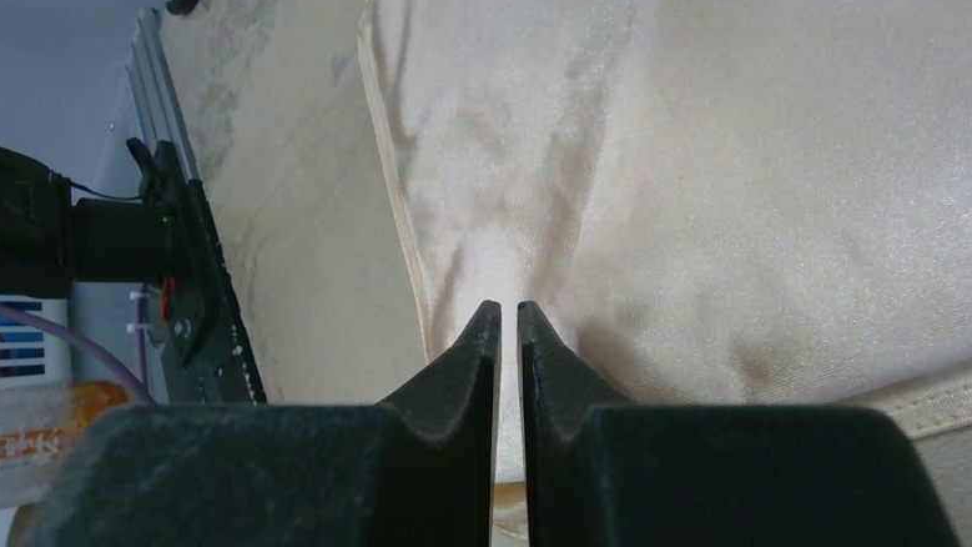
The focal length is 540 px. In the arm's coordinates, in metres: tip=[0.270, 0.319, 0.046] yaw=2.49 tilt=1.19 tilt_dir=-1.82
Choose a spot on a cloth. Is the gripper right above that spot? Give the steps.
Cloth: pixel (704, 135)
Going straight down, the gripper lands at: (573, 313)
Gap right in the image ≈ 0.045 m
Gap up in the image ≈ 0.047 m
Image right, in the arm's axes = (cos(yaw), sin(yaw)) = (cos(2.49), sin(2.49)) = (-0.795, 0.606)
Image up, in the arm's axes = (-sin(yaw), cos(yaw)) = (-0.606, -0.795)
Move = gap right × image right + gap up × image up = 0.045 × (-0.795, 0.606) + 0.047 × (-0.606, -0.795) = (-0.064, -0.010) m
Target = tip + move = (0.270, 0.319) + (-0.064, -0.010) = (0.206, 0.309) m
Length of the move = √((-0.064)² + (-0.010)²) = 0.065 m
Lined up (within 0.02 m)? 0.065 ≥ 0.02, so no
